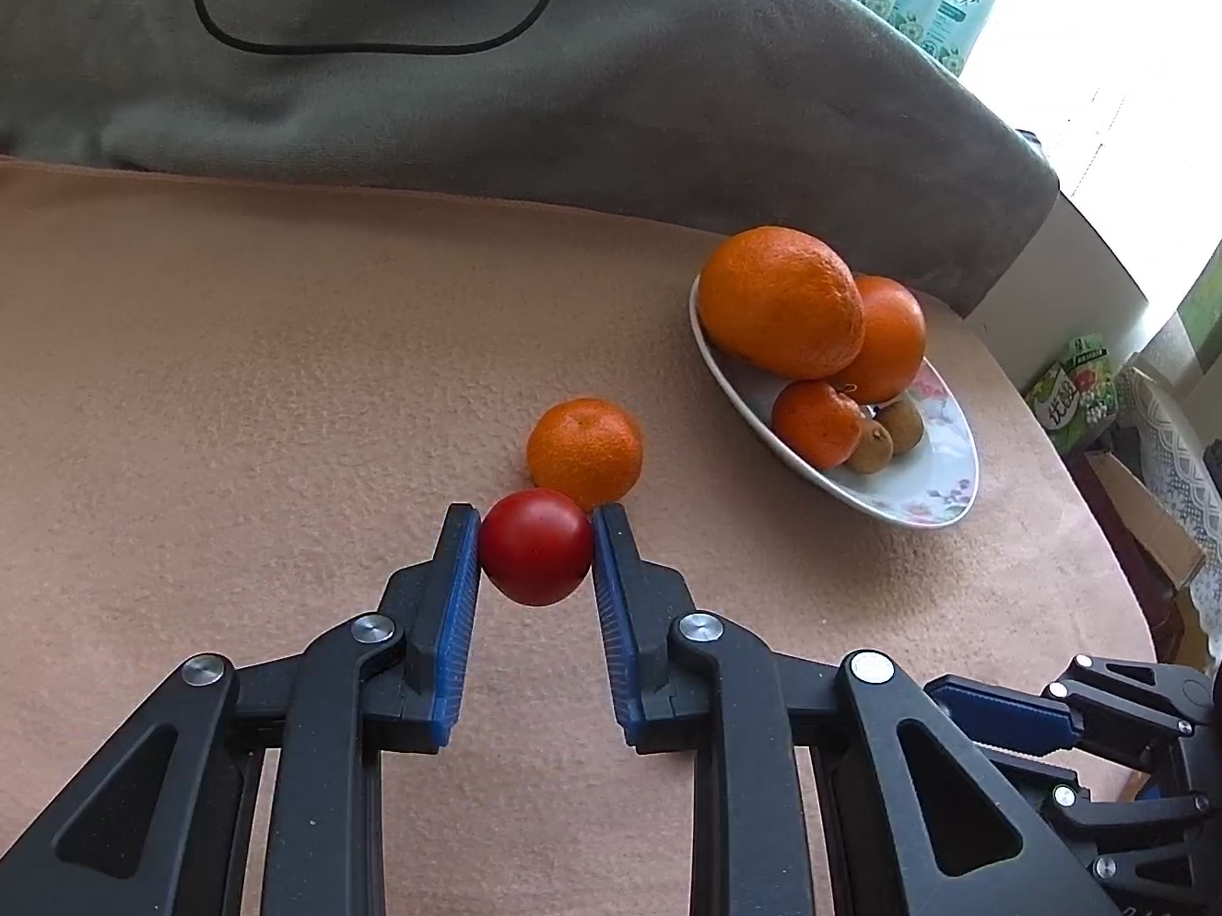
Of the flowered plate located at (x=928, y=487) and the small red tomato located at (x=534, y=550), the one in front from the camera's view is the small red tomato.
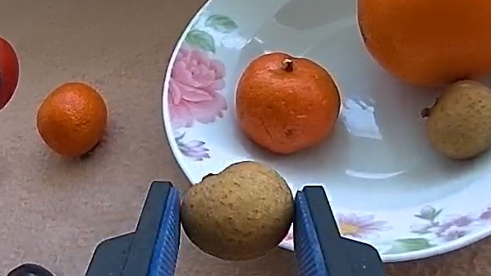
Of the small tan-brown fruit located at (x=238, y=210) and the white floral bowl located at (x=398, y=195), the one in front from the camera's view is the small tan-brown fruit.
